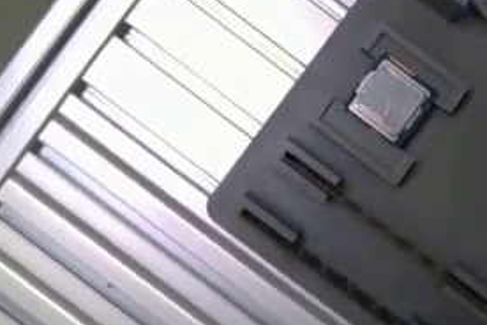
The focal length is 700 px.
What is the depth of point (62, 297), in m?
0.379
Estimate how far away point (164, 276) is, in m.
0.379
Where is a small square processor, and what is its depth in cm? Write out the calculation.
Location: (390, 99)
Opposite edges: (362, 79), (417, 120)
Size in pixels = √((417 - 362)² + (120 - 79)²) = 69 px
Actual size ≈ 3.5 cm
Distance = focal length · actual size / size in pixels = 700 · 3.5 / 69 = 35.5 cm
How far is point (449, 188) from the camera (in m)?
0.371
